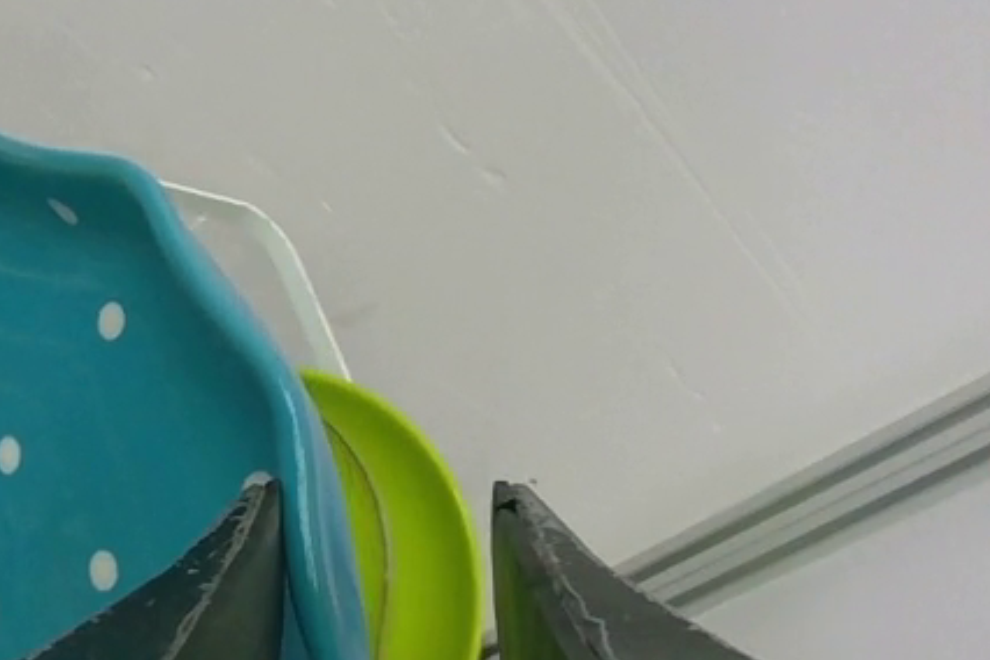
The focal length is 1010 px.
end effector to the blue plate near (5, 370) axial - 5 cm
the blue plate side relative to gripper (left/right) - left
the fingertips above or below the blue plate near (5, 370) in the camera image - below
